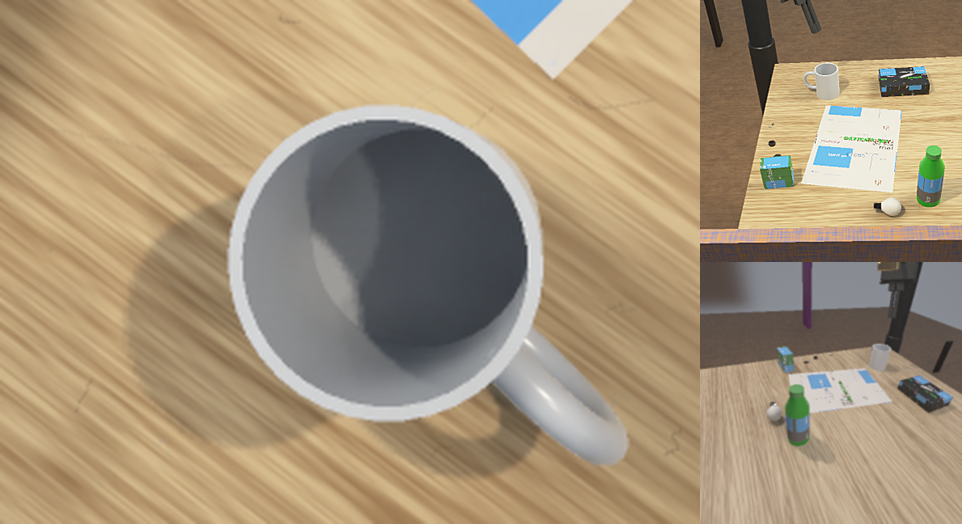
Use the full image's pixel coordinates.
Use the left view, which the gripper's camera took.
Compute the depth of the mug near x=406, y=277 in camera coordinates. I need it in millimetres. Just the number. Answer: 324
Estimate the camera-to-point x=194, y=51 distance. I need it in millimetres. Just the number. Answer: 332
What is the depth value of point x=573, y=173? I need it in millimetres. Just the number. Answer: 319
